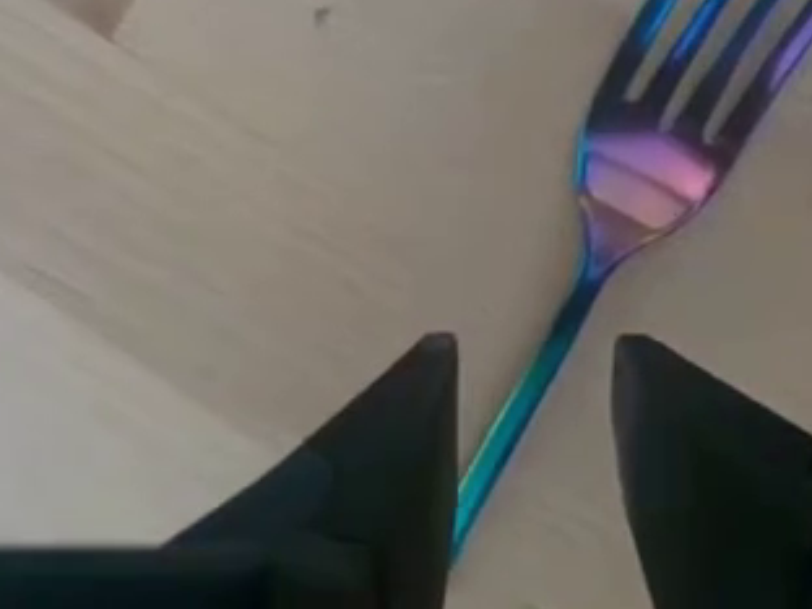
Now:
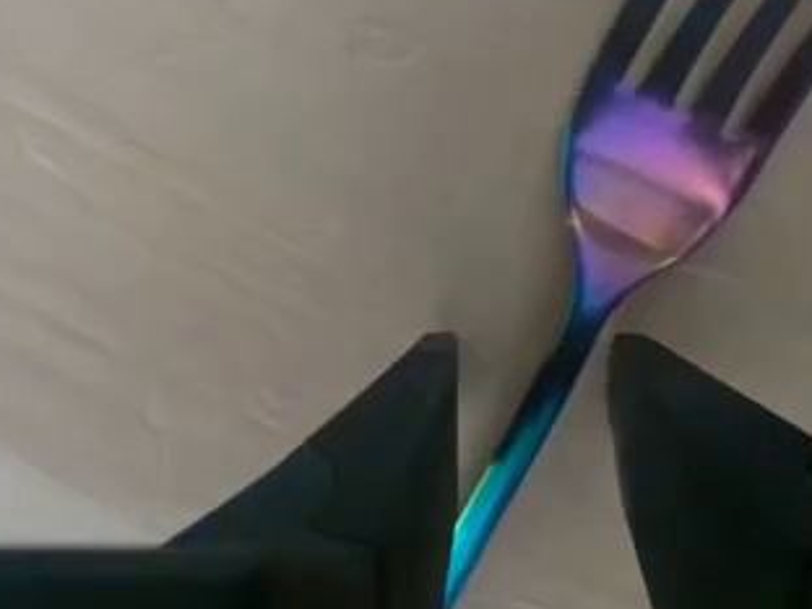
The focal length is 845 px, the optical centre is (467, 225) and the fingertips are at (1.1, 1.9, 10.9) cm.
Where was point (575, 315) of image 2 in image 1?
[581, 278]
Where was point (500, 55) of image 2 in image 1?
[530, 75]
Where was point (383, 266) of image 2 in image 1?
[435, 237]
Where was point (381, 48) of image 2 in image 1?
[439, 70]
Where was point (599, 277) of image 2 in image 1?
[601, 246]
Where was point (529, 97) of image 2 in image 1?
[548, 108]
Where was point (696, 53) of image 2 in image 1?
[681, 73]
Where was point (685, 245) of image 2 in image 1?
[670, 224]
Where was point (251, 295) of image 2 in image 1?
[338, 256]
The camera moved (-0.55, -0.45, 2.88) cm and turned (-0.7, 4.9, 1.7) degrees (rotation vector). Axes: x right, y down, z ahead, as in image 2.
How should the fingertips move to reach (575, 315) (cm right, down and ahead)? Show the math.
Same point in image 1: (581, 278)
Lens distortion: small
Corrected for the turn = (581, 278) rotated by (0.7, -4.9, -1.7) degrees = (509, 265)
Shift in x = 509 - 575 = -66 px
Pixels from centre = 509 - 467 = 42 px
Depth = (focal length · move right - pixels from centre · move ahead) / shift = (845 · (-0.55) - 42 · 2.88) / (-66) = (-464.75 - 120.96) / (-66) = -585.71 / (-66) = 8.9 cm
Right of the camera = (x - centre x) · depth / focal length = (575 - 467) · 8.9 / 845 = 1.1 cm
Down from the camera = (y - centre y) · depth / focal length = (315 - 225) · 8.9 / 845 = 0.9 cm
From the fingertips = (right, down, depth) - fingertips = (1.1, 0.9, 8.9) - (1.1, 1.9, 10.9) = (0.0, -1.0, -2.0) cm
If I closed now, would that point be between the fingertips? maybe
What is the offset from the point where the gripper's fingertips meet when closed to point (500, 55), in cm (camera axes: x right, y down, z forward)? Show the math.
Same point in image 1: (530, 75)
Lens distortion: small
Corrected for the turn = (530, 75) rotated by (0.7, -4.9, -1.7) degrees = (453, 64)
Shift in x = 453 - 500 = -47 px
Pixels from centre = 453 - 467 = -14 px
Depth = (focal length · move right - pixels from centre · move ahead) / shift = (845 · (-0.55) - (-14) · 2.88) / (-47) = (-464.75 - (-40.32)) / (-47) = -424.43 / (-47) = 9.0 cm
Right of the camera = (x - centre x) · depth / focal length = (500 - 467) · 9.0 / 845 = 0.4 cm
Down from the camera = (y - centre y) · depth / focal length = (55 - 225) · 9.0 / 845 = -1.8 cm
From the fingertips = (right, down, depth) - fingertips = (0.4, -1.8, 9.0) - (1.1, 1.9, 10.9) = (-0.7, -3.7, -1.9) cm
If I closed now, would that point be between the fingertips? no
